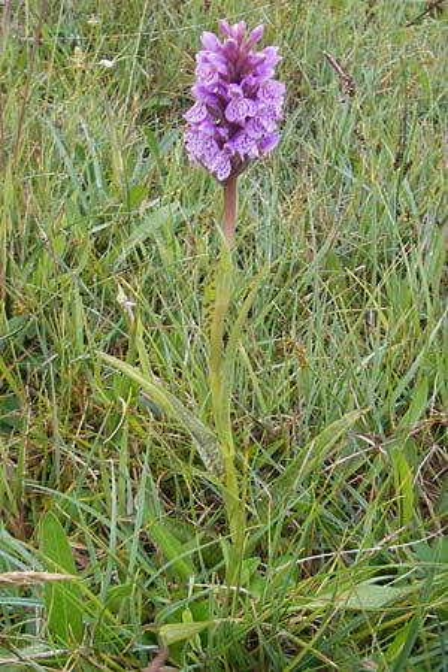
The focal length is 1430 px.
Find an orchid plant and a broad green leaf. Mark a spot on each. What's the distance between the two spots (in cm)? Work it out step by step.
Orchid plant: at (223, 151), depth: about 58.2 cm
Broad green leaf: at (61, 590), depth: about 57.0 cm
Gap in the image plane: about 18.9 cm
Depth gap = 58.2 - 57.0 = 1.2 cm
Straight-line distance = sqrt(gap in the image plane^2 + depth gap^2) = sqrt(18.9^2 + 1.2^2) = 18.9 cm
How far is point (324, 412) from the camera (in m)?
0.680
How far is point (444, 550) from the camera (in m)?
0.614
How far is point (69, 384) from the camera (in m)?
0.686
